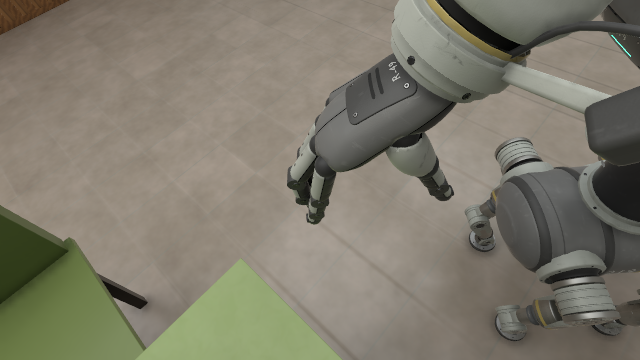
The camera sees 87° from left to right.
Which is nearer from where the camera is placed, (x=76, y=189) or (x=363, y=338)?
(x=363, y=338)

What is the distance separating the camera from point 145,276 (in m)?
1.423

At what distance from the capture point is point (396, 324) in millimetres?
1204

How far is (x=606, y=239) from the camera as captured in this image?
73.3 centimetres

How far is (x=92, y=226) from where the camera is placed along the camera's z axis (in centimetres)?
159.9

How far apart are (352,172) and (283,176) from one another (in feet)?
1.089

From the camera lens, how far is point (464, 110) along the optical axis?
5.676 ft

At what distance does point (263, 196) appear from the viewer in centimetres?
157.9

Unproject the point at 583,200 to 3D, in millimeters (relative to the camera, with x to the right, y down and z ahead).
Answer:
(598, 47, 767)

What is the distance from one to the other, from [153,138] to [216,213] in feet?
2.227

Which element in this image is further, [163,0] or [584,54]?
[163,0]

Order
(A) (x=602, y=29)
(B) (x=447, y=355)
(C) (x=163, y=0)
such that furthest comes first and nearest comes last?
1. (C) (x=163, y=0)
2. (B) (x=447, y=355)
3. (A) (x=602, y=29)

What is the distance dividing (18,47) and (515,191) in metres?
3.524

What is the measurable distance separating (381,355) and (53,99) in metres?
2.479

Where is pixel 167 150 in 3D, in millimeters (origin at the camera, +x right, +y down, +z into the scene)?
(-821, -159, 1821)

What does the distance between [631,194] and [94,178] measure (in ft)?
6.918

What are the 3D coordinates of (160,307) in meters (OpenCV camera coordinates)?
(-0.633, 0.506, 1.340)

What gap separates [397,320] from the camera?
1211 mm

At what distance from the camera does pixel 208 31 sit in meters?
2.441

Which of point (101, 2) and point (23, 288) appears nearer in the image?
point (23, 288)

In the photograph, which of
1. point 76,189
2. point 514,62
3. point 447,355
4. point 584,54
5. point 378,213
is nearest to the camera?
point 514,62

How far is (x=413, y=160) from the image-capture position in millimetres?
187

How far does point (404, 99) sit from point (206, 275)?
1.396m
